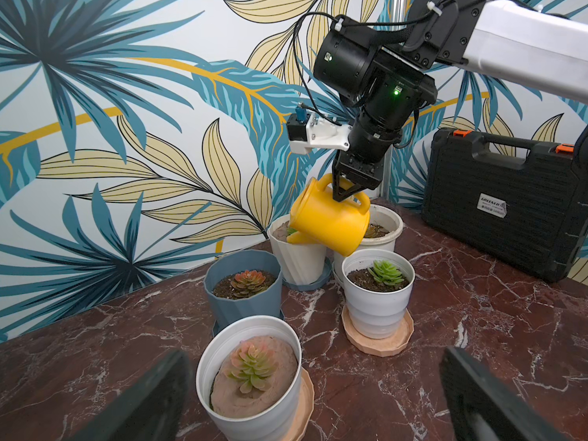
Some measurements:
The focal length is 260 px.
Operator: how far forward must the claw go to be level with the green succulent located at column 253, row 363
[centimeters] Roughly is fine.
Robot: Close to 15 cm.
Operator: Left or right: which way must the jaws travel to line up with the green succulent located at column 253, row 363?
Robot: That's left.
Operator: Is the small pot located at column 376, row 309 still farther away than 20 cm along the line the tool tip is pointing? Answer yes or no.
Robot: yes
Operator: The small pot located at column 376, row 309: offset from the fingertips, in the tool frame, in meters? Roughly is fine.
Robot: The hand-frame displacement from the fingertips to the small pot located at column 376, row 309 is 0.10 m to the right, 0.25 m down and 0.26 m forward.
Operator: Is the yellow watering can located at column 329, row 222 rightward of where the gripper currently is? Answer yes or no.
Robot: yes
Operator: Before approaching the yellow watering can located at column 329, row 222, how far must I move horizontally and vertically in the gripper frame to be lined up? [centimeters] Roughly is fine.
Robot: The alignment correction needed for the yellow watering can located at column 329, row 222 in gripper coordinates is 2 cm to the right and 13 cm down.
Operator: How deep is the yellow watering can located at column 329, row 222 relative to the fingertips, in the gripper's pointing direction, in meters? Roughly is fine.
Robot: 0.32 m from the fingertips.
